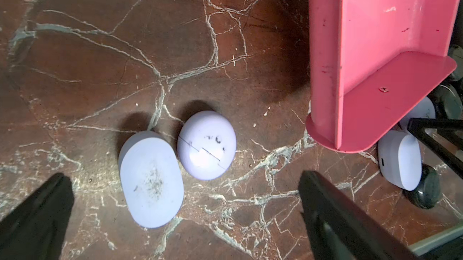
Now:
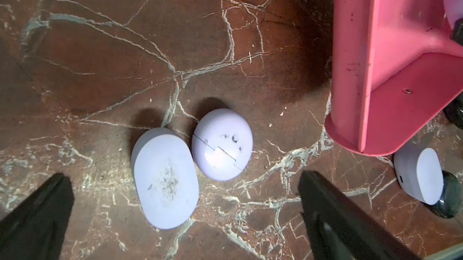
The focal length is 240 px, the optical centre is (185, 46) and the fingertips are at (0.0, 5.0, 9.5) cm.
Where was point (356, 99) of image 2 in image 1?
[332, 100]
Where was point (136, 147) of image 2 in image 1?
[122, 150]
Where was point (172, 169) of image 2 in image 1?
[157, 170]
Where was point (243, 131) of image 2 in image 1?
[226, 132]
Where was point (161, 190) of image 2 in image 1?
[147, 191]
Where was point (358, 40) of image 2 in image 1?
[331, 44]
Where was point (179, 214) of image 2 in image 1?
[164, 213]
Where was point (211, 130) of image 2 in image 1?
[196, 131]
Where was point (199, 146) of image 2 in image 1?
[184, 147]
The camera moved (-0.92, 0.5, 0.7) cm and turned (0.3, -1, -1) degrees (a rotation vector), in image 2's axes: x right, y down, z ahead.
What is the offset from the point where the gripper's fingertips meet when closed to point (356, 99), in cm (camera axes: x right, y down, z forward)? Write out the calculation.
Match in image 1: (332, 100)
Lens distortion: small
Without the rotation = (332, 100) rotated by (-0.3, 1, 1) degrees = (337, 105)
Shift in x = 337 - 356 = -19 px
Pixels from centre = 337 - 185 = 152 px
Depth = (focal length * move right - pixels from centre * move ahead) / shift = (240 * (-0.92) - 152 * 0.7) / (-19) = (-220.8 - 106.4) / (-19) = -327.2 / (-19) = 17.2 cm
Right of the camera: about 12.3 cm
Down from the camera: about 3.6 cm
Offset = (right, down, depth) - fingertips = (12.3, 3.6, 17.2) - (0.0, 5.0, 9.5) = (12.3, -1.4, 7.7) cm
Between the fingers? no
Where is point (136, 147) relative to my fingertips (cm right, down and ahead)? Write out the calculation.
Match in image 1: (122, 150)
Lens distortion: small
Without the rotation = (122, 150) rotated by (-0.3, 1, 1) degrees = (125, 150)
Shift in x = 125 - 136 = -11 px
Pixels from centre = 125 - 185 = -60 px
Depth = (focal length * move right - pixels from centre * move ahead) / shift = (240 * (-0.92) - (-60) * 0.7) / (-11) = (-220.8 - (-42)) / (-11) = -178.8 / (-11) = 16.3 cm
Right of the camera: about -3.3 cm
Down from the camera: about 6.4 cm
Offset = (right, down, depth) - fingertips = (-3.3, 6.4, 16.3) - (0.0, 5.0, 9.5) = (-3.3, 1.4, 6.8) cm
Between the fingers? no
